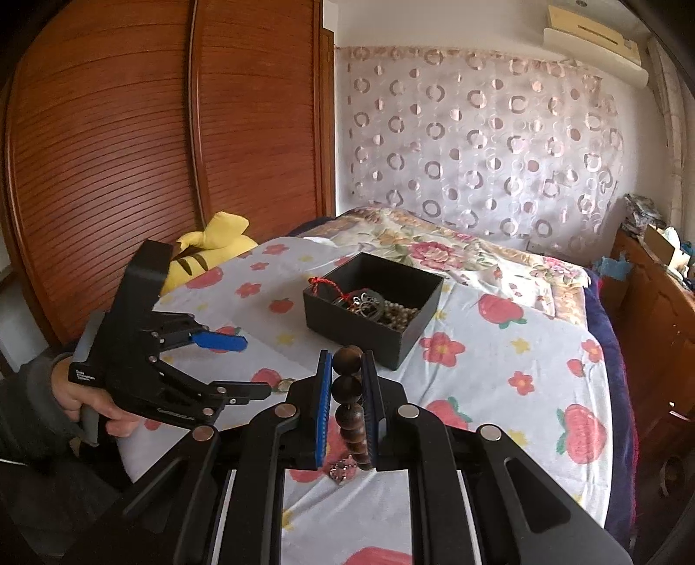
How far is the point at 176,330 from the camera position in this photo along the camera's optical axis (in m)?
0.213

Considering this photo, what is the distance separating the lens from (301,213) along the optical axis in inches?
53.19

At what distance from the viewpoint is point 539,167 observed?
55.02 inches

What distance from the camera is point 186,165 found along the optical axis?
75.6cm

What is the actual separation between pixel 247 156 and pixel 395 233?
2.556 ft

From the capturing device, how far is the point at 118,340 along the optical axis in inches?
4.92

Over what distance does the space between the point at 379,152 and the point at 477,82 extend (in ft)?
3.405

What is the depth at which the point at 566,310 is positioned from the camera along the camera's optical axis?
2.489ft

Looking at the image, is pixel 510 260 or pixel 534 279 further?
pixel 510 260

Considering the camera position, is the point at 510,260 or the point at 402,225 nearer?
the point at 510,260

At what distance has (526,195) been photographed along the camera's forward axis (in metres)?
1.564

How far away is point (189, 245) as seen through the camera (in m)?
0.747

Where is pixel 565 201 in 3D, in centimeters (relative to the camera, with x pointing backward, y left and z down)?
(-137.7, -159.6, -66.9)

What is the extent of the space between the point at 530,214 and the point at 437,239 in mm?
1035

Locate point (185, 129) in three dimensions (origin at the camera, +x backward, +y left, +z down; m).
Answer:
(-0.686, 0.570, -0.577)

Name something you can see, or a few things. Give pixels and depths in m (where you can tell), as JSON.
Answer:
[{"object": "yellow plush toy", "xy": [208, 252], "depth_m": 0.741}, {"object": "wooden wardrobe", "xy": [130, 152]}, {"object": "dark wooden bead bracelet", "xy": [347, 396]}]

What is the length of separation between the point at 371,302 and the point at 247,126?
969mm

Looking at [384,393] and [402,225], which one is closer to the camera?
[384,393]
